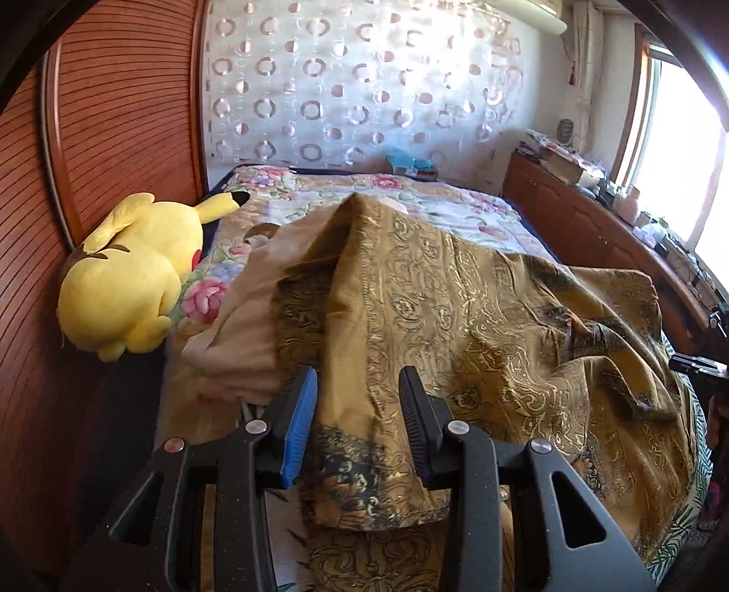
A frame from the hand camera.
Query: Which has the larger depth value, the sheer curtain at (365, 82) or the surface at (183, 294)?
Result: The sheer curtain at (365, 82) is further.
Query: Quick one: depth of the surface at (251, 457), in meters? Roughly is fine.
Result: Looks like 0.06 m.
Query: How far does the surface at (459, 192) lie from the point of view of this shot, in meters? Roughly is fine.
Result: Its depth is about 1.24 m.
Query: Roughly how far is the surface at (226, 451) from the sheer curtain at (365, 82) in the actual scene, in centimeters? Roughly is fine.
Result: Roughly 196 cm in a straight line.
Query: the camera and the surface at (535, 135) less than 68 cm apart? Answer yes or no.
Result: no
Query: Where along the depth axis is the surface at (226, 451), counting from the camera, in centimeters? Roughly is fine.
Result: The depth is 6 cm.
